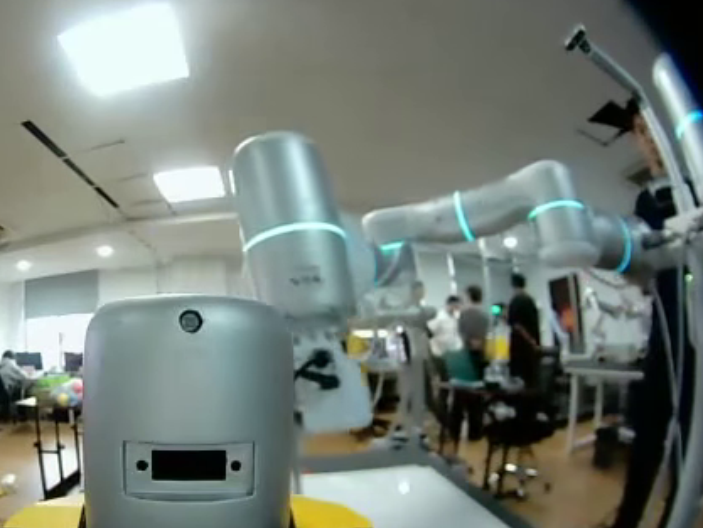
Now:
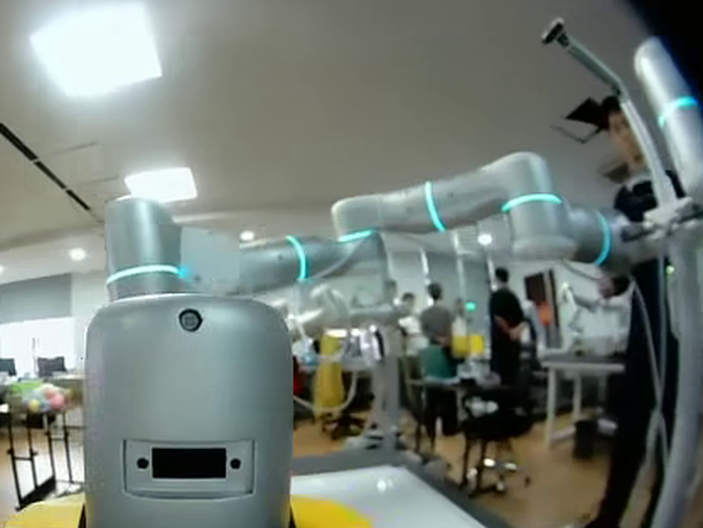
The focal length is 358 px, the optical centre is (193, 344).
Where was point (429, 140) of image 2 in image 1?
[454, 141]
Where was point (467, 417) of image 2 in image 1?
[491, 421]
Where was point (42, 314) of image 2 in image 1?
[70, 309]
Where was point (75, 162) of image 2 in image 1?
[102, 160]
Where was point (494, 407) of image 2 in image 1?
[514, 412]
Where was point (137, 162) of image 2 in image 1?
[164, 161]
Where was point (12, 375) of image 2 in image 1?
[38, 369]
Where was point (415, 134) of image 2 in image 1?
[441, 134]
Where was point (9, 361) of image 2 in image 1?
[35, 356]
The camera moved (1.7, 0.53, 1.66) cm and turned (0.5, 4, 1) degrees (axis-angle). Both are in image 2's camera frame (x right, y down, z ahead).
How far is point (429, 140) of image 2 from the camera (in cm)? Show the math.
In image 1: (454, 141)
Lens distortion: too large to triangulate
Estimated depth ≈ 217.2 cm
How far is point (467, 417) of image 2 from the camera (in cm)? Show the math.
In image 1: (491, 421)
Lens distortion: too large to triangulate
Estimated depth ≈ 173.7 cm
